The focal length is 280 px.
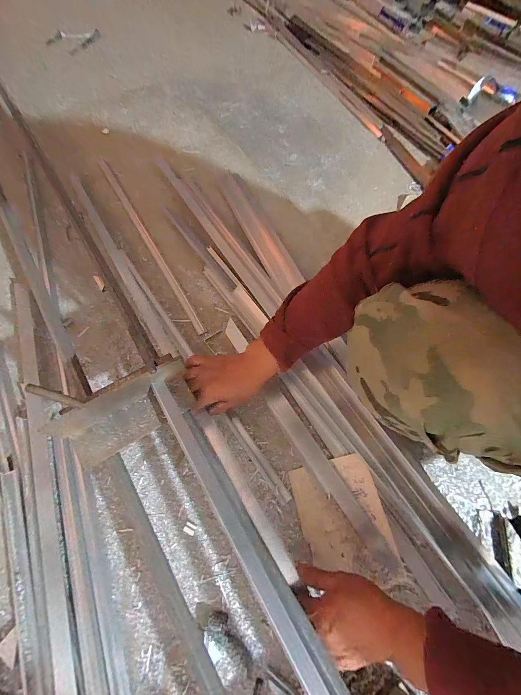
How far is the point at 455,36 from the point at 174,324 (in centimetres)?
166.5

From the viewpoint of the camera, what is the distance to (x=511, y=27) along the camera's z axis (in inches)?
44.10

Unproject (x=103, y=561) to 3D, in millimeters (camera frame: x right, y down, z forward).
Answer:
(-232, 317, 420)

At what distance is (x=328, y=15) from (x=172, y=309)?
165.1cm

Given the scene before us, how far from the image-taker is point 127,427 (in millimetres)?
390

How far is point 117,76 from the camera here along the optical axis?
107.3 centimetres

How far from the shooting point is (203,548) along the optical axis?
17.42 inches

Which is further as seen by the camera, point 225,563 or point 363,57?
point 363,57

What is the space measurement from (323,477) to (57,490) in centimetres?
43.5

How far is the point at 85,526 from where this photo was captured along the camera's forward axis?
434mm

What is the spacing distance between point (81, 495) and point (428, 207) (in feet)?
1.946

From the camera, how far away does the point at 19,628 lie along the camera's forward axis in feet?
1.218

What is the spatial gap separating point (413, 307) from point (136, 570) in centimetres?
51.3

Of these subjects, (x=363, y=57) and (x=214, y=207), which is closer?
(x=214, y=207)

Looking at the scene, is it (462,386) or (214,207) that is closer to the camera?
(462,386)

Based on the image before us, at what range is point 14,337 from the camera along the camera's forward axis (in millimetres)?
552

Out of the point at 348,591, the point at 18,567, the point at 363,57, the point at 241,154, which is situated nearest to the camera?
the point at 348,591

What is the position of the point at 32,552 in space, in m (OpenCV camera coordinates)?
(-0.325, 0.293, 0.406)

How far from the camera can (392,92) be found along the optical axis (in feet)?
3.314

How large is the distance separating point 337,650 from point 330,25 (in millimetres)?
2006

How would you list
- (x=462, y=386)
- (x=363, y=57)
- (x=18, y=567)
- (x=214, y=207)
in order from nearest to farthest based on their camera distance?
1. (x=462, y=386)
2. (x=18, y=567)
3. (x=214, y=207)
4. (x=363, y=57)

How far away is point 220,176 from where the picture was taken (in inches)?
30.70

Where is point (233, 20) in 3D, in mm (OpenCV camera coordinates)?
(-120, -1459, 1268)
